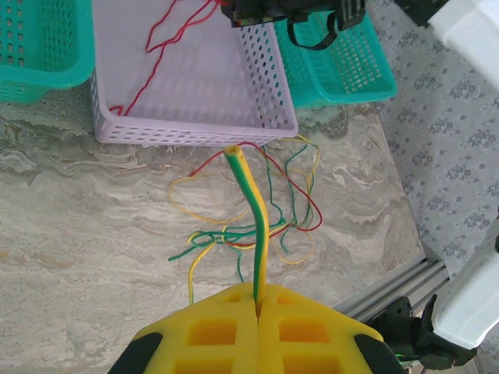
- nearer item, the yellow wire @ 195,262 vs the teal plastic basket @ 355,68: the yellow wire
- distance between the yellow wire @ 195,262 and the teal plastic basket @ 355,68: 0.518 meters
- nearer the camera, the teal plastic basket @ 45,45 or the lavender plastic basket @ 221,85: the teal plastic basket
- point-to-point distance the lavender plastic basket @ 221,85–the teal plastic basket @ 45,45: 0.230 meters
